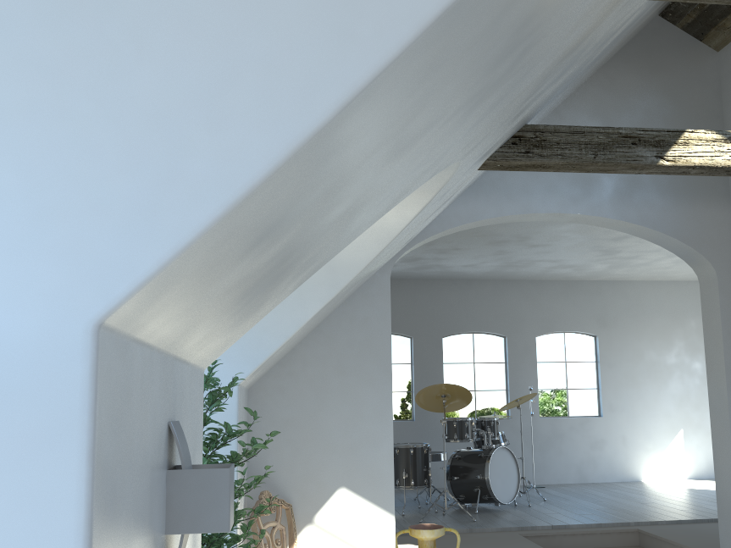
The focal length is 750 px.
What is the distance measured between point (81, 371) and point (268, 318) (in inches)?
125

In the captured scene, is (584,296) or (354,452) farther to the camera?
(584,296)

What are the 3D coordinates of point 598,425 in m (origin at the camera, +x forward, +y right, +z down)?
(10.75, 3.38, 2.20)

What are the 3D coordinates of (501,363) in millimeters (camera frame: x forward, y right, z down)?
(10852, 1985, 1307)

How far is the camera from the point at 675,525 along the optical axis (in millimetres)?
7137

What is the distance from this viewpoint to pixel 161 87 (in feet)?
3.22

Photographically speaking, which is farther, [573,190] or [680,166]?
[573,190]

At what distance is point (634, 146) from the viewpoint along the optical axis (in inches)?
178

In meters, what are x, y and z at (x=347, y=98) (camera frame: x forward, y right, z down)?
(1.01, -0.02, -0.23)

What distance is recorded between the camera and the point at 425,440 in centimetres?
1044

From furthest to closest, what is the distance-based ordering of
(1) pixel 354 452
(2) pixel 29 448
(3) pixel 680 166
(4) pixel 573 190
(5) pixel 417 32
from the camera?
(4) pixel 573 190, (1) pixel 354 452, (3) pixel 680 166, (5) pixel 417 32, (2) pixel 29 448

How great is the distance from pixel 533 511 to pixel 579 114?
4382 mm

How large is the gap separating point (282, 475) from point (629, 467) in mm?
7191

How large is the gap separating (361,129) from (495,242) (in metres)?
7.31

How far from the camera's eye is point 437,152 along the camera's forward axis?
2.25 metres

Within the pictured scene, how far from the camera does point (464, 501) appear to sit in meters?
8.35

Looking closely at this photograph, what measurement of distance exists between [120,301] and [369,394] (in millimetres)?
4454

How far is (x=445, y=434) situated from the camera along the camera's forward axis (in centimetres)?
827

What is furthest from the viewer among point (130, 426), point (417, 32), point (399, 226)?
point (399, 226)

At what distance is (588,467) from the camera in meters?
10.6

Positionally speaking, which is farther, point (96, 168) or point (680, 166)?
point (680, 166)

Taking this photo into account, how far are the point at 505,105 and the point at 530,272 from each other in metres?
7.94

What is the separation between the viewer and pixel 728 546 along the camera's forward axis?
18.3ft
